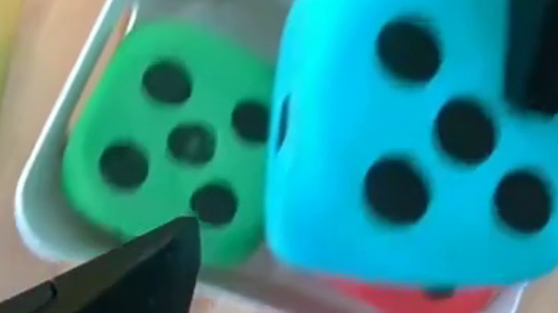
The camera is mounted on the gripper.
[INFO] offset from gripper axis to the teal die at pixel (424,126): 1.0 cm right; 1.7 cm up
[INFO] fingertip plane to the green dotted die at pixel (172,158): 7.2 cm
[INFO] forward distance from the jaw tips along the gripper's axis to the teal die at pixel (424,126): 2.4 cm
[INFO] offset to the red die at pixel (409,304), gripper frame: 1.6 cm right; 7.2 cm down; 7.2 cm forward
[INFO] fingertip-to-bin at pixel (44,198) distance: 13.4 cm
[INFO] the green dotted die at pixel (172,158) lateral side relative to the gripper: left
